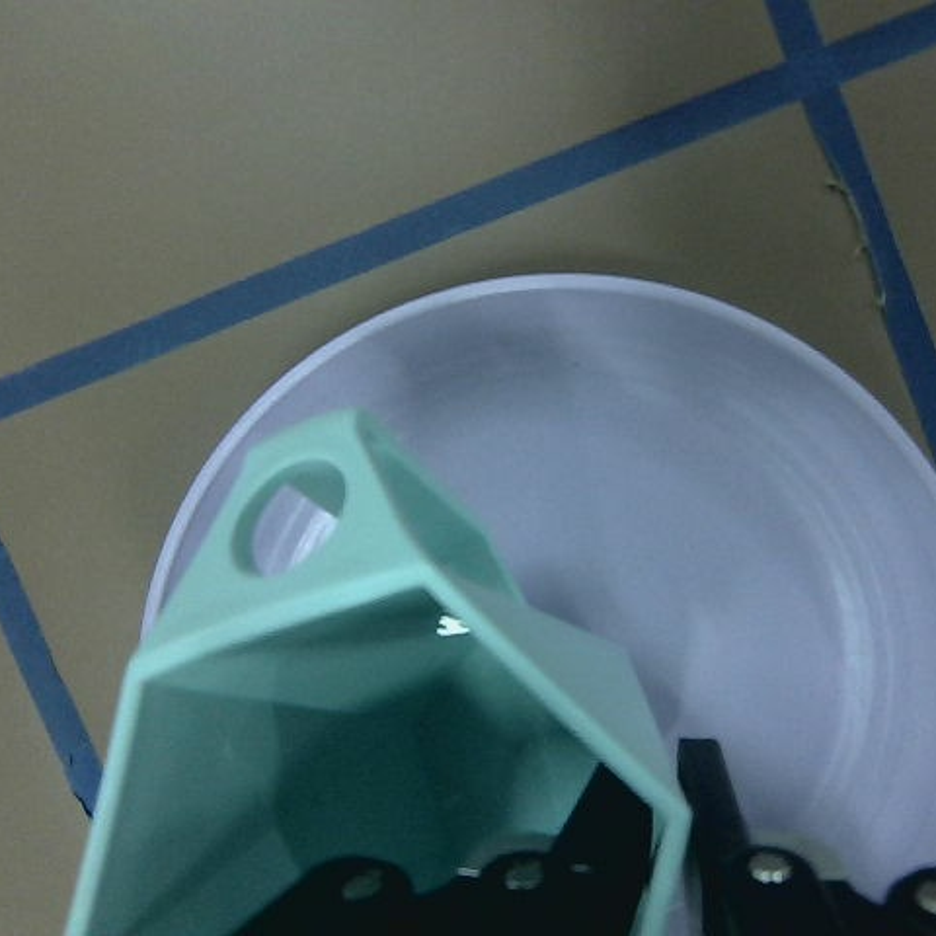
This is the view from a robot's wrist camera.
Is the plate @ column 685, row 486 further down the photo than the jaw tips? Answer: No.
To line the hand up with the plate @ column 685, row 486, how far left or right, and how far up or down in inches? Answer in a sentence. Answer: Aligning the claw with the plate in the gripper frame takes 0.5 in right and 1.8 in up.
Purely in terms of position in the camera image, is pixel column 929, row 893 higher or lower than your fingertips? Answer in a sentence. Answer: In the camera image, pixel column 929, row 893 appears lower than the fingertips.
